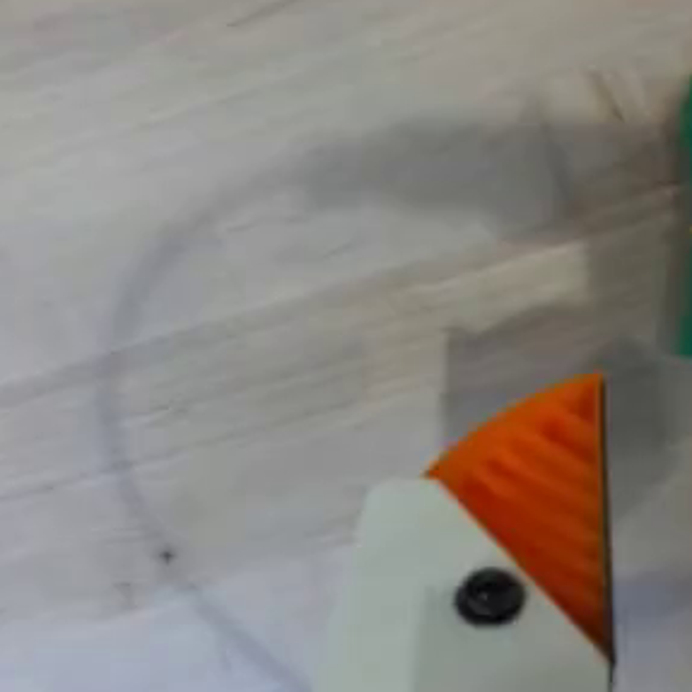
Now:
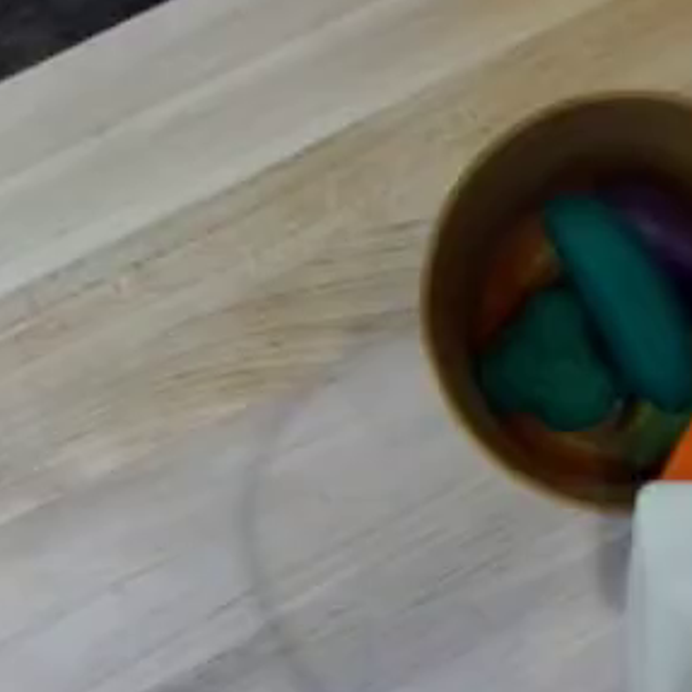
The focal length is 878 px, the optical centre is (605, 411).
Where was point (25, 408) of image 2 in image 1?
out of view
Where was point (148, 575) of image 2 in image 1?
out of view
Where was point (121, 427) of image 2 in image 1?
out of view
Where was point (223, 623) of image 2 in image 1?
out of view
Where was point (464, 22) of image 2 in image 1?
out of view
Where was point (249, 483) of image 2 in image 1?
out of view
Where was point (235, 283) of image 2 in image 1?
out of view
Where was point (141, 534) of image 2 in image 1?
out of view
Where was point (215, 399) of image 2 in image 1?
out of view
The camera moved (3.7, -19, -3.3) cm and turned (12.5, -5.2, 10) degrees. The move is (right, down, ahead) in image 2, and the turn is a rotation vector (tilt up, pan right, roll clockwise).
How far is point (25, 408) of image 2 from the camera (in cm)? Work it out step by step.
Match in image 1: out of view, so can't triangulate
Estimated depth ~ 40.2 cm
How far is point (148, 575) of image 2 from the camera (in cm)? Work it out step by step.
Match in image 1: out of view, so can't triangulate
Estimated depth ~ 39.2 cm
